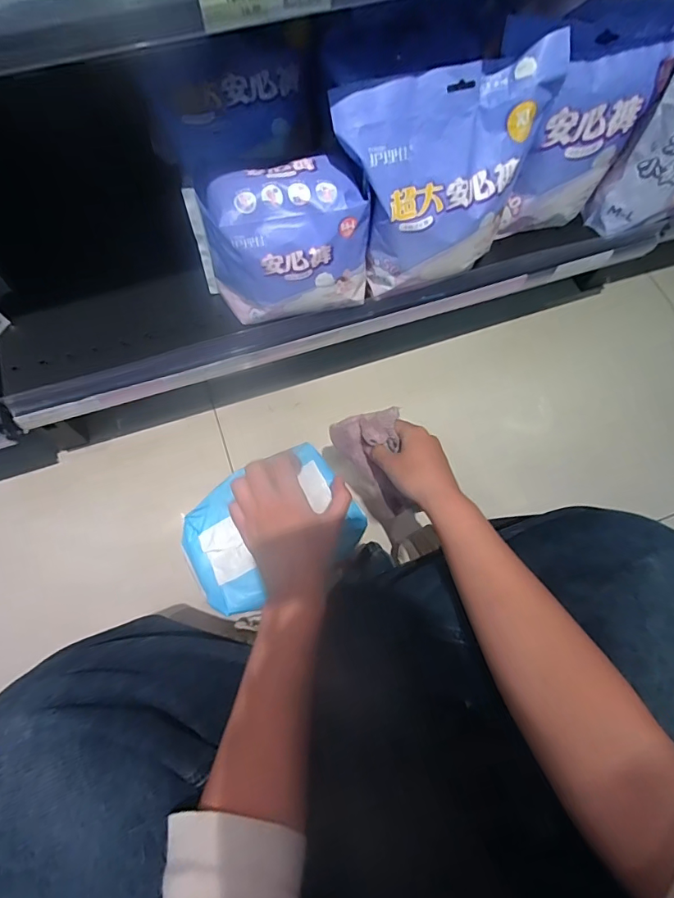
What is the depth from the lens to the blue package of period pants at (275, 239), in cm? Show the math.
Edges: (208, 247), (370, 217)
Physical size parallel to the image plane ≈ 17.6 cm
Size in the image = √((370 - 208)² + (247 - 217)²) = 165 px
Focal length ≈ 460 px
Distance from the camera = focal length · physical size / size in the image = 460 · 17.6 / 165 = 49.1 cm
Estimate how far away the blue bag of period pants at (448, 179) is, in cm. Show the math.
Edges: (332, 128), (569, 64)
Physical size parallel to the image plane ≈ 26.0 cm
Size in the image = √((569 - 332)² + (128 - 64)²) = 245 px
Distance from the camera = focal length · physical size / size in the image = 460 · 26.0 / 245 = 48.8 cm
